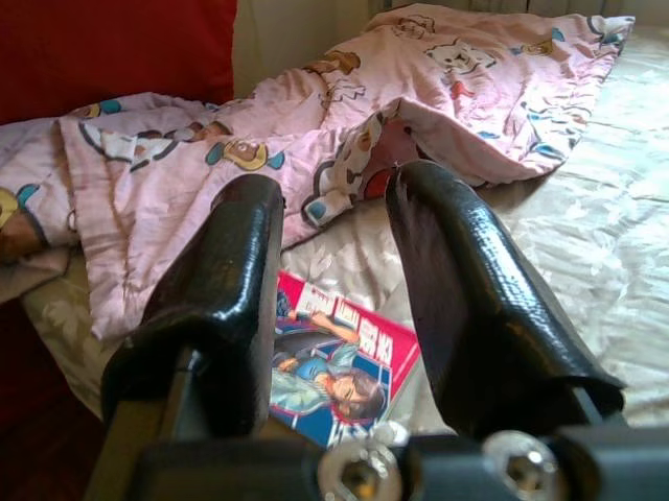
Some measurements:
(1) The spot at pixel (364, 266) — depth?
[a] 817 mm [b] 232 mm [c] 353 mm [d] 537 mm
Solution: [d] 537 mm
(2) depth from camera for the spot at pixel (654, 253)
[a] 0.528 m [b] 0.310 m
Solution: [a] 0.528 m
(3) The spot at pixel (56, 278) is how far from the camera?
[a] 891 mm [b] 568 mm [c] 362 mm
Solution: [b] 568 mm
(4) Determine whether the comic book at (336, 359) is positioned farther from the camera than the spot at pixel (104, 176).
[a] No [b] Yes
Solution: [a] No
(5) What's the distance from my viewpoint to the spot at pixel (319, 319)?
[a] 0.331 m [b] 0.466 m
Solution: [b] 0.466 m
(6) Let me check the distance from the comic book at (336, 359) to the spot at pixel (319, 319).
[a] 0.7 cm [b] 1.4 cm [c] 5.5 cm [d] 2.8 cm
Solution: [c] 5.5 cm
